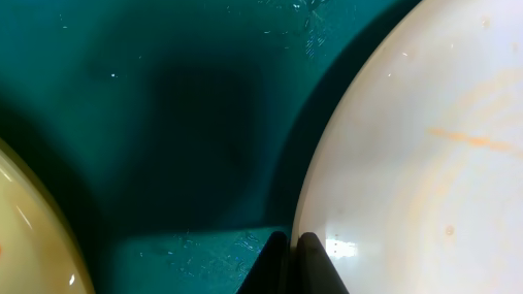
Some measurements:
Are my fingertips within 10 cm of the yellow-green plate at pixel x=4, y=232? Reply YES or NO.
YES
